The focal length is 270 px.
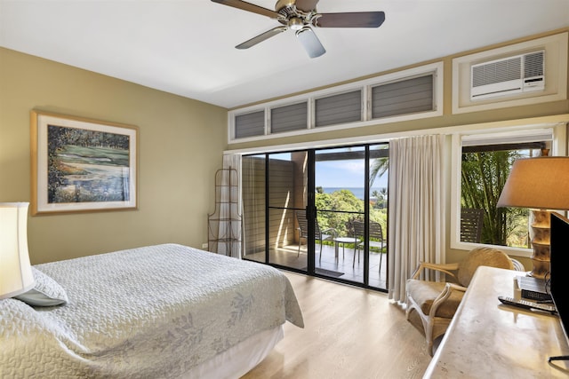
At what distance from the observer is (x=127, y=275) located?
2102 millimetres

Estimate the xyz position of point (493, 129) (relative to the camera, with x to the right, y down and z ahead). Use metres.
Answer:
(2.06, -0.60, 2.70)

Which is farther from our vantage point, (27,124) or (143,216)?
(143,216)

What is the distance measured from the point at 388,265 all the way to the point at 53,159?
4.08 metres

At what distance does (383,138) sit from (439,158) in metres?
0.67

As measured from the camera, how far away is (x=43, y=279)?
163 centimetres

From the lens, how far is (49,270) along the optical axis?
220 cm

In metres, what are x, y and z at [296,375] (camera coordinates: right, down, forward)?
(0.09, 1.36, 2.01)

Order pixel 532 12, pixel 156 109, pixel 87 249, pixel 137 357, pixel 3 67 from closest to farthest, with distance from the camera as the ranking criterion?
pixel 137 357, pixel 532 12, pixel 3 67, pixel 87 249, pixel 156 109

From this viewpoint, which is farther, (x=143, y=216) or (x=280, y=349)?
(x=143, y=216)

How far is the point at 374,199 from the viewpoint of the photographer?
11.8 ft

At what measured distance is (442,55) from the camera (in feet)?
9.62

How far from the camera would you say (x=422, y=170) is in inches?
119

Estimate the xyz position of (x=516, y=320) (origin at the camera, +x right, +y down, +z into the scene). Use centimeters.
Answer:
(98, 56, 116)

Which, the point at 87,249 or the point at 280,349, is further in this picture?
the point at 87,249

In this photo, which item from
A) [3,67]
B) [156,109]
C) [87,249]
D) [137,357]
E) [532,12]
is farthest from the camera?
[156,109]

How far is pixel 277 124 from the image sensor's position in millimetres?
4414

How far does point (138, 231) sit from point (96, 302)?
2.39 meters

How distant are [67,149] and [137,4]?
199cm

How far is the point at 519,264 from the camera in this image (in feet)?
7.72

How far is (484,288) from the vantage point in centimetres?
155

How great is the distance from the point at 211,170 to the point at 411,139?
3176 mm

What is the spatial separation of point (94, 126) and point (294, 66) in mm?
2575
